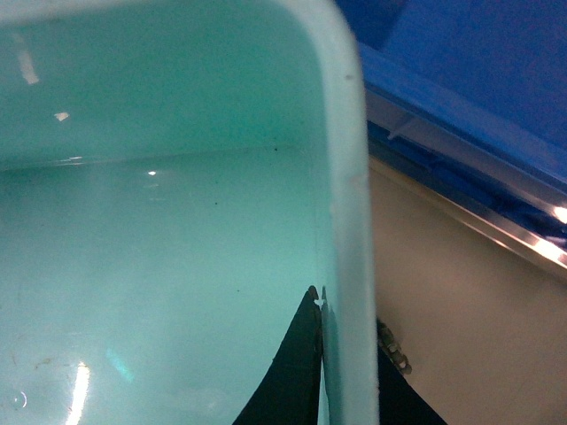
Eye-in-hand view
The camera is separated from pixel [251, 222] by fourteen centimetres.
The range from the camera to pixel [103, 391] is sixteen centimetres.
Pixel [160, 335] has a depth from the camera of fifteen centimetres.
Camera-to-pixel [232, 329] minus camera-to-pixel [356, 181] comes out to eight centimetres.
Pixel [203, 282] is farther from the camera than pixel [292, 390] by eight centimetres.
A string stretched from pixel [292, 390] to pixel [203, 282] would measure nine centimetres.
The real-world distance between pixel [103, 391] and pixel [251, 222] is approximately ten centimetres.
